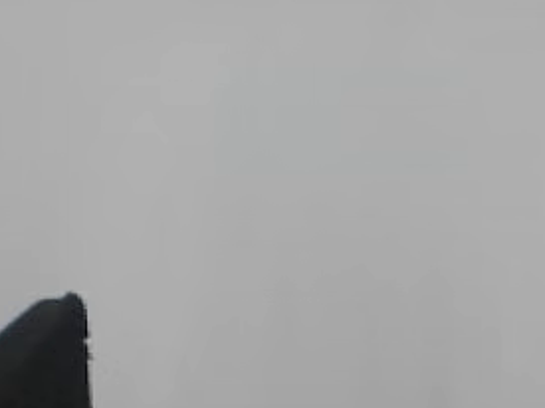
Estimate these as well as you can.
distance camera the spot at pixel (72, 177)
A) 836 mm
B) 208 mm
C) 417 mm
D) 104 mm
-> C
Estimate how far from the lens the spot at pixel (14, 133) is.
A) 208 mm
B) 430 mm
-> B
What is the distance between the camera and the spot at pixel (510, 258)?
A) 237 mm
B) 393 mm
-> B
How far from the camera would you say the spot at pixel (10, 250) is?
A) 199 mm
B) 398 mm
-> B
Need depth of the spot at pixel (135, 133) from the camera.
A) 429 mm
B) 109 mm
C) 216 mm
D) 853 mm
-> A
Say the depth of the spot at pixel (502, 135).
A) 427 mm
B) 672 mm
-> A
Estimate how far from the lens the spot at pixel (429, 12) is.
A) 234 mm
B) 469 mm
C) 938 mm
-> B
